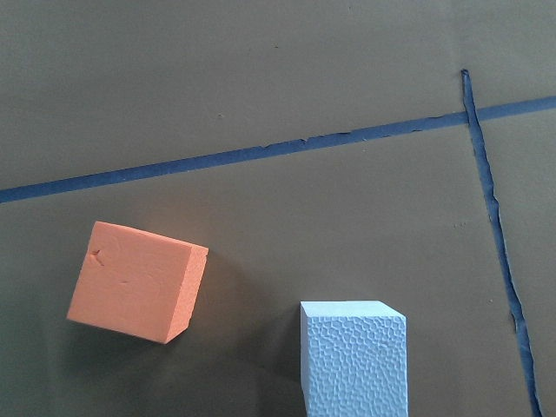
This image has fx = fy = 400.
1. Checking: how far is point (x=100, y=196) from my camera right now in m?
0.305 meters
2. Checking: how far is point (x=350, y=193) from my camera right now in m?
0.309 meters
3. Checking: how far is point (x=10, y=24) from my camera right now in m?
0.316 meters
4. Checking: how far is point (x=172, y=372) from my camera right now in m?
0.294 meters
5. Checking: how far is point (x=109, y=367) from my camera right now in m?
0.293 meters
6. Checking: how far is point (x=264, y=306) from my camera right now in m?
0.300 meters
7. At what distance from the camera does point (x=335, y=307) appear in m?
0.270 meters
